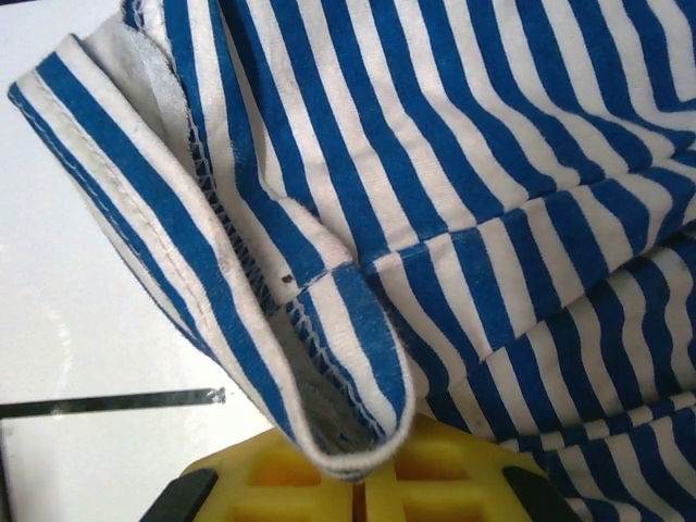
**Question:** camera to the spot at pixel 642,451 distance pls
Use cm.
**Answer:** It's about 8.5 centimetres away.

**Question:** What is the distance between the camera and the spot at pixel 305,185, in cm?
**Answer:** The camera is 9.0 centimetres from the spot at pixel 305,185.

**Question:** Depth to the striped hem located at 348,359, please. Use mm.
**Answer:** About 70 millimetres.

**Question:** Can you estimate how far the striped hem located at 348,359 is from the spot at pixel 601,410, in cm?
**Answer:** Estimated: 5.6 centimetres.

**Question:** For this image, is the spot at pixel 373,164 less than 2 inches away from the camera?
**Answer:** Nope

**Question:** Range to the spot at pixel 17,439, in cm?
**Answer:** I'd estimate 10.6 centimetres.

